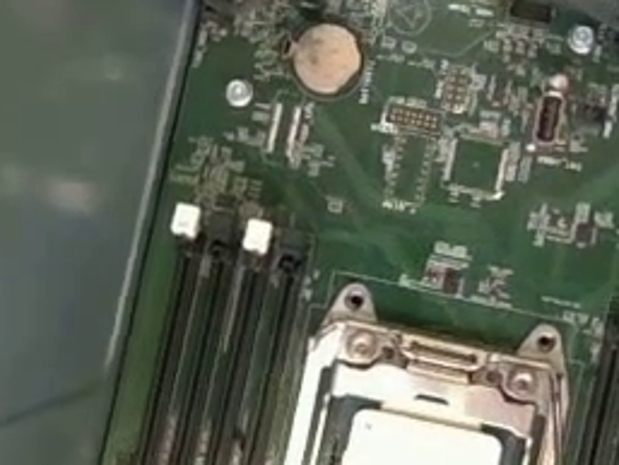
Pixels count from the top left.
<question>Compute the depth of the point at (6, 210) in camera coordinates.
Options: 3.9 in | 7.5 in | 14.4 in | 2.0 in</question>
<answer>7.5 in</answer>
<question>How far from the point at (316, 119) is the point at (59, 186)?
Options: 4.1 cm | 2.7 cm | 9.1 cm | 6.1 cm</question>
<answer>9.1 cm</answer>
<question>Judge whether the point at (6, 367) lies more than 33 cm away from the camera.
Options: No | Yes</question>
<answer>No</answer>
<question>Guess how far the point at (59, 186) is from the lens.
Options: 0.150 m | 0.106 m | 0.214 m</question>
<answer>0.214 m</answer>
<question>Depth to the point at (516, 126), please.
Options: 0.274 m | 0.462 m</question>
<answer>0.274 m</answer>
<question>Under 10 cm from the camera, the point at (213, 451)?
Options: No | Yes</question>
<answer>No</answer>
